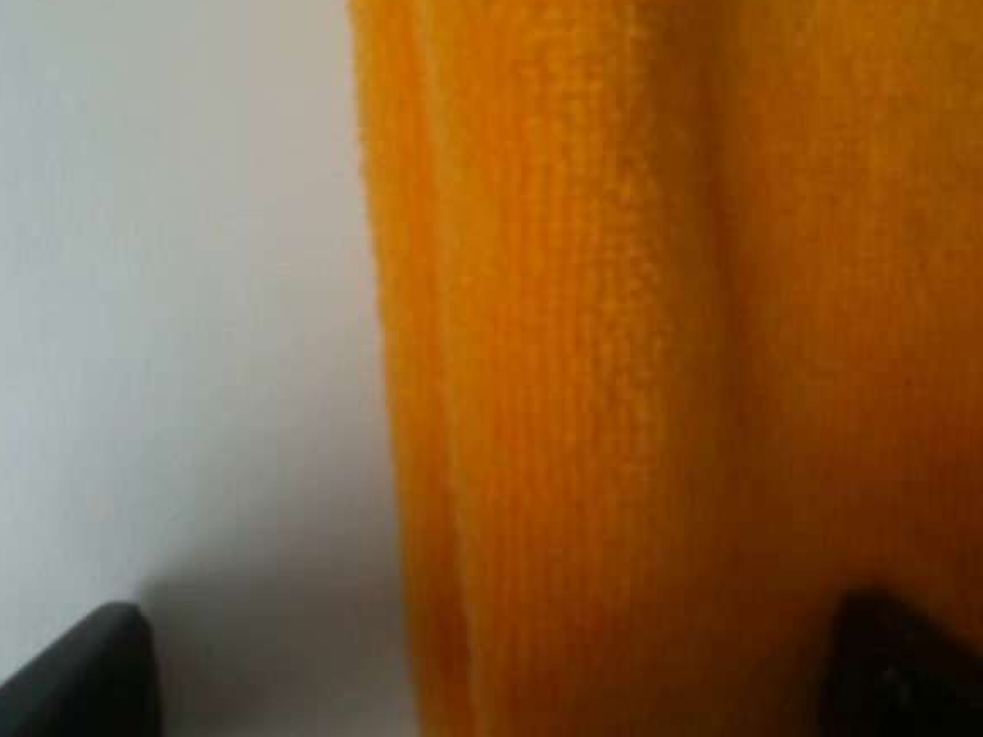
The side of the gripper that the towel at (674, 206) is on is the right.
